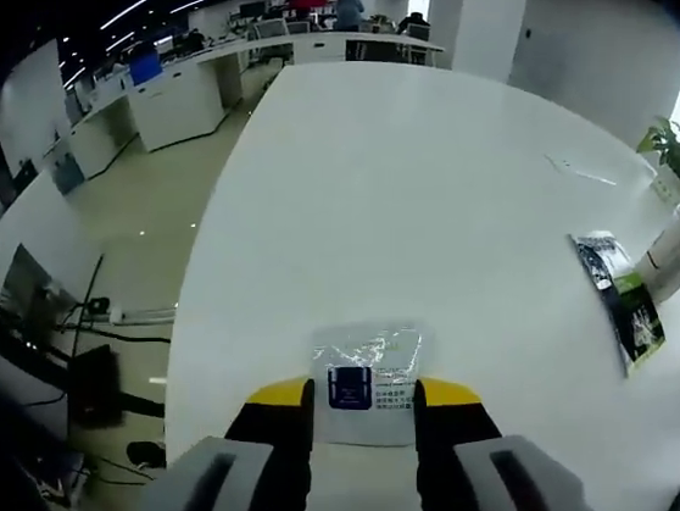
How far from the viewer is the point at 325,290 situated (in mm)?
159

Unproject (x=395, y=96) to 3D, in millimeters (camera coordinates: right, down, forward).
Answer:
(92, -280, 384)

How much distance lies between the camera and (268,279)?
0.540 feet

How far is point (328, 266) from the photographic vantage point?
0.556ft

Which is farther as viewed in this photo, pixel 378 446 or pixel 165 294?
pixel 165 294

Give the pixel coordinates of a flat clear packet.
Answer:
(369, 354)

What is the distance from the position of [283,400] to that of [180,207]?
161.7 cm

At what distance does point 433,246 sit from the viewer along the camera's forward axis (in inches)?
7.01

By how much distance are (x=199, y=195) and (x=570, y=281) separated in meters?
1.69

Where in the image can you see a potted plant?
[668, 149]

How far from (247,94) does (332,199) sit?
3.32 metres

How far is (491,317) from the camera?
14.2 centimetres

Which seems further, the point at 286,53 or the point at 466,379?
the point at 286,53

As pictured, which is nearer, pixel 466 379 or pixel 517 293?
pixel 466 379

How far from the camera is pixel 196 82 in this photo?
148.9 cm

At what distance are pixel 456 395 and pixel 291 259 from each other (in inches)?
5.19

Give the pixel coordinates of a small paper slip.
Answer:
(578, 172)

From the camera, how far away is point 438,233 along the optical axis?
0.18 m

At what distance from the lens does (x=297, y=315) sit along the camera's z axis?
14.9 centimetres

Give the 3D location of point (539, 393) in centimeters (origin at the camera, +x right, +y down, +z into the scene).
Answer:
(12.2, 8.6, 10.6)
